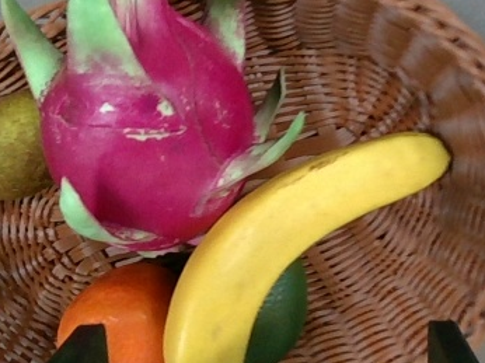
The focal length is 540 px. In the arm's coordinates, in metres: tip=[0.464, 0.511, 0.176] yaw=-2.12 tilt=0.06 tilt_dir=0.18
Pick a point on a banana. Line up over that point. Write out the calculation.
Banana: at (268, 230)
Going straight down, the gripper lands at: (285, 256)
Gap right in the picture ≈ -0.007 m
Gap up in the picture ≈ 0.012 m
Picture right, in the arm's axes = (cos(yaw), sin(yaw)) = (cos(-2.12), sin(-2.12)) = (-0.522, -0.853)
Picture up, in the arm's axes = (-sin(yaw), cos(yaw)) = (0.853, -0.522)
Move = gap right * picture right + gap up * picture up = -0.007 * (-0.522, -0.853) + 0.012 * (0.853, -0.522) = (0.014, 0.000) m
New position = tip + move = (0.464, 0.511) + (0.014, 0.000) = (0.478, 0.511) m
Distance to move = sqrt(0.014^2 + 0.000^2) = 0.014 m
Lined up before the move (within 0.02 m)? 0.014 < 0.02, so yes
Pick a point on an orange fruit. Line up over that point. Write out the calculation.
Orange fruit: at (128, 300)
Going straight down, the gripper lands at: (285, 256)
Gap right in the picture ≈ -0.080 m
Gap up in the picture ≈ -0.029 m
Picture right, in the arm's axes = (cos(yaw), sin(yaw)) = (cos(-2.12), sin(-2.12)) = (-0.522, -0.853)
Picture up, in the arm's axes = (-sin(yaw), cos(yaw)) = (0.853, -0.522)
Move = gap right * picture right + gap up * picture up = -0.080 * (-0.522, -0.853) + (-0.029) * (0.853, -0.522) = (0.017, 0.083) m
New position = tip + move = (0.464, 0.511) + (0.017, 0.083) = (0.481, 0.594) m
Distance to move = sqrt(0.017^2 + 0.083^2) = 0.085 m
Lined up before the move (within 0.02 m)? 0.085 >= 0.02, so no
